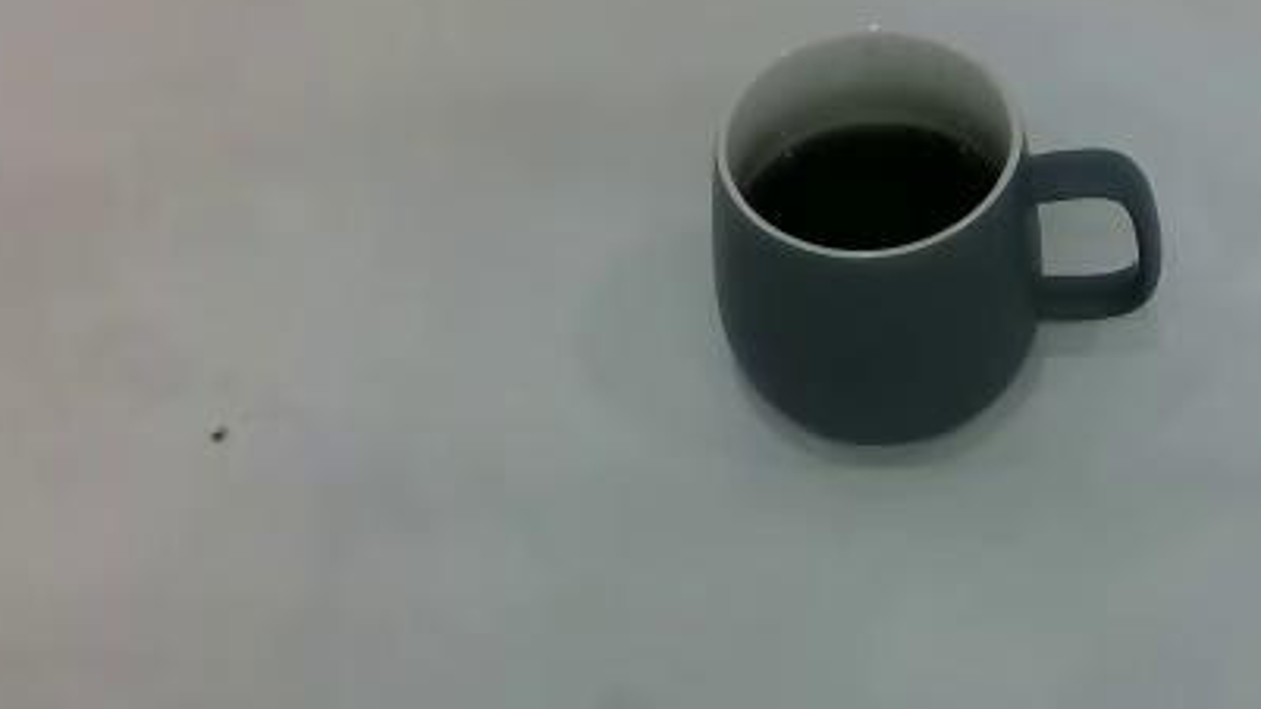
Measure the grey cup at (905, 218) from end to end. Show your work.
Actual size ≈ 11.5 cm
Endpoints: (794, 52), (1013, 378)
Size in the image = √((1013 − 794)² + (378 − 52)²) = 393 px
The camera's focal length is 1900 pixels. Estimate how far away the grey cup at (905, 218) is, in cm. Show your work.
Depth = focal length × actual size ÷ size in the image = 1900 × 11.5 ÷ 393 = 55.6 cm
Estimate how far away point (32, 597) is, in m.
0.561
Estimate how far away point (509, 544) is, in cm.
56.9
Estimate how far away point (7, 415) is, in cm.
59.1
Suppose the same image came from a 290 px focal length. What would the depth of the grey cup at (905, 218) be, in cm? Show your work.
Depth = focal length × actual size ÷ size in the image = 290 × 11.5 ÷ 393 = 8.5 cm
